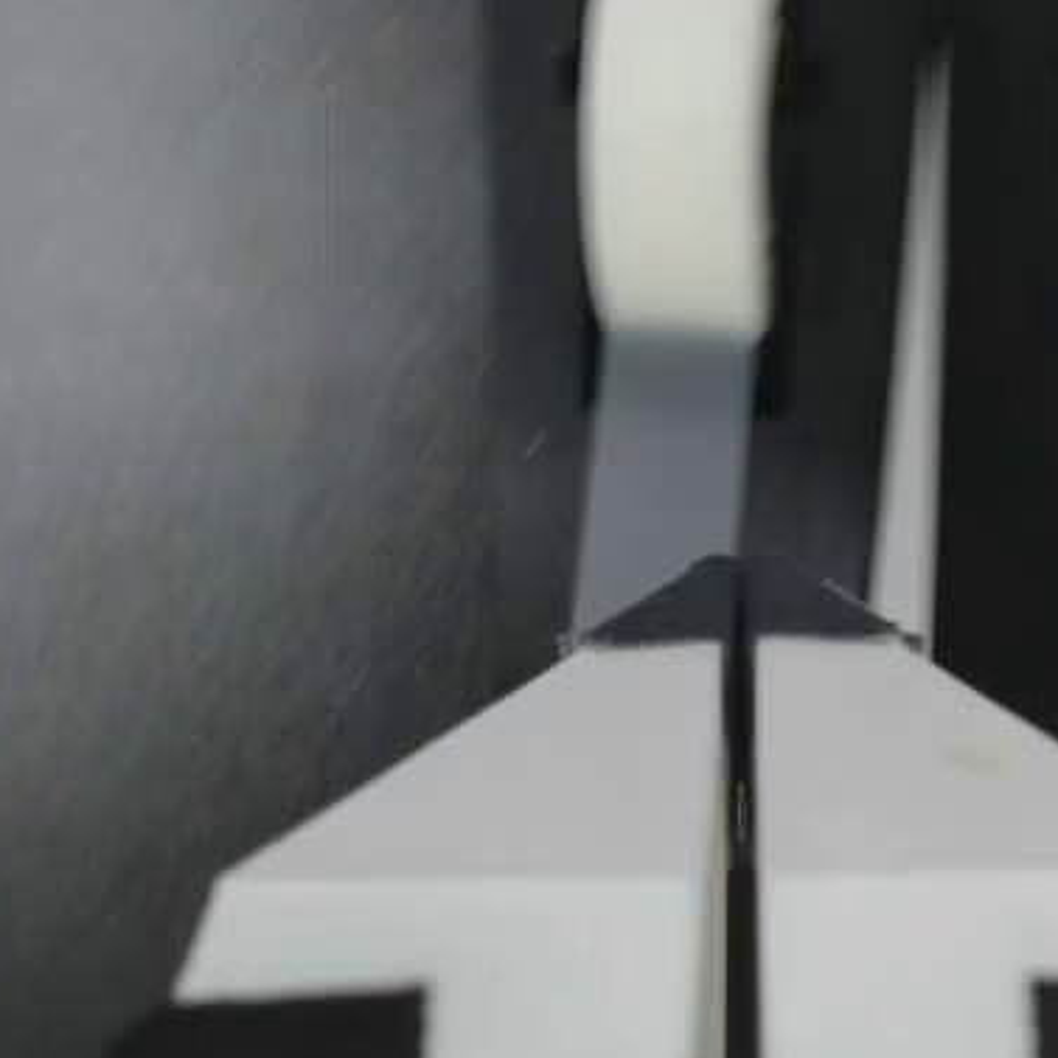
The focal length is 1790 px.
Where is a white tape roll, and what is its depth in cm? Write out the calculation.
Position in the image: (683, 9)
Edge pixels: (580, 128), (766, 133)
Span in the image = √((766 - 580)² + (133 - 128)²) = 186 px
Actual span ≈ 2.2 cm
Depth = focal length · actual span / span in the image = 1790 · 2.2 / 186 = 21.2 cm
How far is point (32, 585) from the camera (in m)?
0.285
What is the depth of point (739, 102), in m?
0.205
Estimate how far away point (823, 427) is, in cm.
23.2
